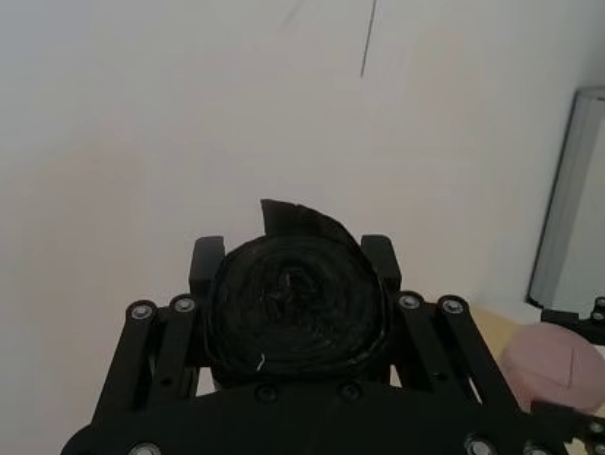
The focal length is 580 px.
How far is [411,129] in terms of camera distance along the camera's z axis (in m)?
0.415

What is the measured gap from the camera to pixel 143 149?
0.837 ft

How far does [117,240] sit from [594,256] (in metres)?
0.624

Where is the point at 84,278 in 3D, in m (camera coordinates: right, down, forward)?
(-0.100, 0.023, 0.260)

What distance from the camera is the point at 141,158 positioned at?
0.839ft

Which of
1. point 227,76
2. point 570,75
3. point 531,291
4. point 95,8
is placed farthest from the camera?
point 531,291

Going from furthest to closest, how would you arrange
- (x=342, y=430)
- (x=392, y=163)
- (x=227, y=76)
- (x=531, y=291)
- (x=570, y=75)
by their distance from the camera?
(x=531, y=291)
(x=570, y=75)
(x=392, y=163)
(x=227, y=76)
(x=342, y=430)

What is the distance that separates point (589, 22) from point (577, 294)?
0.329 metres

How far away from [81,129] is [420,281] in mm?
364

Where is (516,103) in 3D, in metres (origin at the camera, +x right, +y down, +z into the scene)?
(0.200, -0.116, 0.539)

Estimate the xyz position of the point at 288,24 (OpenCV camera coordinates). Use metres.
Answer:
(-0.007, -0.104, 0.289)

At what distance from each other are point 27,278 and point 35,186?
4.2 centimetres

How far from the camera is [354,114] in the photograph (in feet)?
1.175

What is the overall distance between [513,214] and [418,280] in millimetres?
187

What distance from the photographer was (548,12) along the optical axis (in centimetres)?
52.2

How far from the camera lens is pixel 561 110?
63.8 cm

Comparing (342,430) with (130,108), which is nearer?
(342,430)

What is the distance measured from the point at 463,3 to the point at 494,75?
96 millimetres

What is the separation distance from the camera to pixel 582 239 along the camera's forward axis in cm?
70.9

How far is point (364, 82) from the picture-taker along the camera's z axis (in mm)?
354

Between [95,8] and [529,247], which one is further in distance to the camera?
[529,247]

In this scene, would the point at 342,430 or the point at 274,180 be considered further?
the point at 274,180

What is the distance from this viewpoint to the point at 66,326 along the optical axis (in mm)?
263
